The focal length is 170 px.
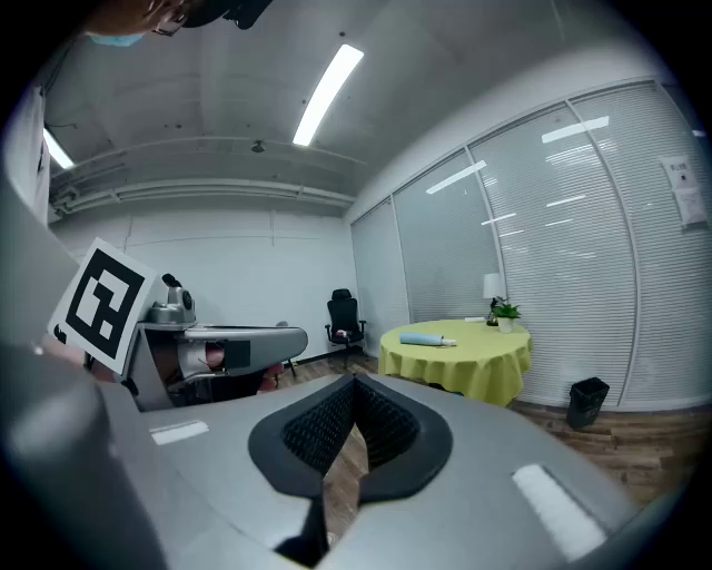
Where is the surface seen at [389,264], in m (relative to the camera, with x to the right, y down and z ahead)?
(0.461, -0.308, 2.256)

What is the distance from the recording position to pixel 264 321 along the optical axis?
236.3cm

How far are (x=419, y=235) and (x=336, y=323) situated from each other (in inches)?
74.16

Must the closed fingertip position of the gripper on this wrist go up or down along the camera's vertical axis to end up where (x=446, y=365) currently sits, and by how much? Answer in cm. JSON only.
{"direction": "down", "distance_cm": 29.1}

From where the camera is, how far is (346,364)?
2.36 meters

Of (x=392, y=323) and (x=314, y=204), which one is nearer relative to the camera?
(x=392, y=323)

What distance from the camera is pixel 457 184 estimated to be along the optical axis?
1.35 m

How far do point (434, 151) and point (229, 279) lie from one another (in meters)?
3.19

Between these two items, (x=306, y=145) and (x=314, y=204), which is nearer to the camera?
(x=306, y=145)

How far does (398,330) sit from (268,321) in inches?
78.53

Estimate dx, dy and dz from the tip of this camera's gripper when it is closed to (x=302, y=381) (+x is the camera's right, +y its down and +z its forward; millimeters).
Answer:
(-694, 1169, 1852)

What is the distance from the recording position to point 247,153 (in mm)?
1788

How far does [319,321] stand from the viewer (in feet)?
9.13

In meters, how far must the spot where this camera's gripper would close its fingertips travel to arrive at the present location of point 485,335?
1.11

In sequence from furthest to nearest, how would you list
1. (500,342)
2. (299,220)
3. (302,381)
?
1. (299,220)
2. (302,381)
3. (500,342)

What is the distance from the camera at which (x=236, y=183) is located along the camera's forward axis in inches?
71.68

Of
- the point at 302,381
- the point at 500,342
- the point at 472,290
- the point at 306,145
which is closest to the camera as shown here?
the point at 500,342

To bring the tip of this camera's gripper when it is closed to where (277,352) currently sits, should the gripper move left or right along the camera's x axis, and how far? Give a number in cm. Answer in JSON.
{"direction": "left", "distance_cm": 5.3}

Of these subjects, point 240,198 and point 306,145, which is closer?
point 306,145

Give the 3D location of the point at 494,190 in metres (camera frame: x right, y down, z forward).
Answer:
(1.186, -0.824, 1.083)

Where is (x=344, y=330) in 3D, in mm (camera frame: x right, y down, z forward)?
(-199, 726, 2773)

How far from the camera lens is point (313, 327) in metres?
2.71

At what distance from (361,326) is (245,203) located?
292.7 cm

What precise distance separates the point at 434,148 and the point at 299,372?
336.1 centimetres

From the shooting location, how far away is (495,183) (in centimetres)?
105.9

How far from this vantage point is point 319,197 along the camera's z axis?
259.4 cm

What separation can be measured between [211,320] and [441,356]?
280.6cm
